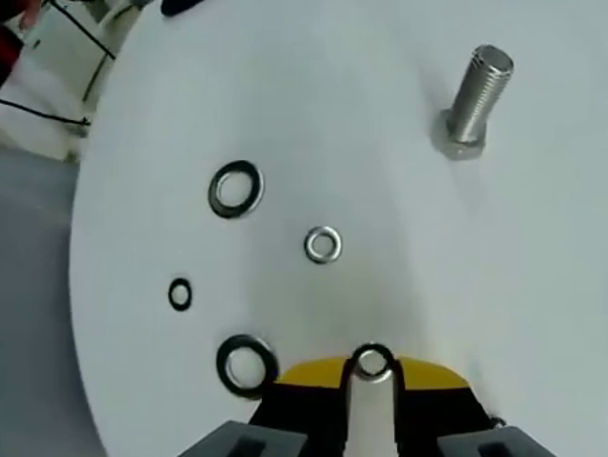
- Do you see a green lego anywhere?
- no
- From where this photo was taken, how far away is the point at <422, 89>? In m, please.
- 0.160 metres
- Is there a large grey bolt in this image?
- yes
